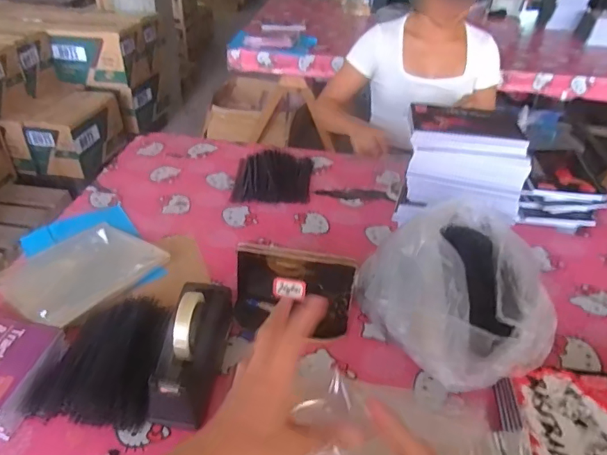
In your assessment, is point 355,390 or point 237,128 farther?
point 237,128

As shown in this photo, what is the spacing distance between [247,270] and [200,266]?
0.495 ft

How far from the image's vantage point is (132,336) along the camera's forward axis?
715 millimetres

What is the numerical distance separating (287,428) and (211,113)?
246.8cm

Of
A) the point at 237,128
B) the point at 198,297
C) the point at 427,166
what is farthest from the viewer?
the point at 237,128

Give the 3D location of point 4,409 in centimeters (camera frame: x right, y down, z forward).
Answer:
(-39.5, 24.1, 60.5)

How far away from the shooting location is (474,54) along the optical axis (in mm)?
1412

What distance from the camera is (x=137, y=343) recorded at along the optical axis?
2.306 feet

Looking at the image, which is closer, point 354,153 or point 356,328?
point 356,328

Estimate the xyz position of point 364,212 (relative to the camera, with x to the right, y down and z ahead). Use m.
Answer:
(0.138, -0.035, 1.130)

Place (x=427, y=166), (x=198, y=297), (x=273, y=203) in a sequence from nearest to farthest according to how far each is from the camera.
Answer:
(x=198, y=297) → (x=427, y=166) → (x=273, y=203)

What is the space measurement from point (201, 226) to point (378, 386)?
1.729 ft

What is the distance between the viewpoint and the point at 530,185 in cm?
109.9

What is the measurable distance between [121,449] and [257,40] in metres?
2.079

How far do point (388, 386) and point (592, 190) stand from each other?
0.679m

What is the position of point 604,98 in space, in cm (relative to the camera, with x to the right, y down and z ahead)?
(128.0, -54.8, 215.4)

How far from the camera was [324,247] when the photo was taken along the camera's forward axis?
1035mm

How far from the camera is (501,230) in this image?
0.776 metres

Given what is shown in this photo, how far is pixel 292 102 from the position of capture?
282.9 cm

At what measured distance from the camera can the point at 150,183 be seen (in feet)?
3.902

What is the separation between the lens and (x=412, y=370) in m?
0.754

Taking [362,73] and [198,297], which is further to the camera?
[362,73]

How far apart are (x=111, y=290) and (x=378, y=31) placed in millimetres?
1039
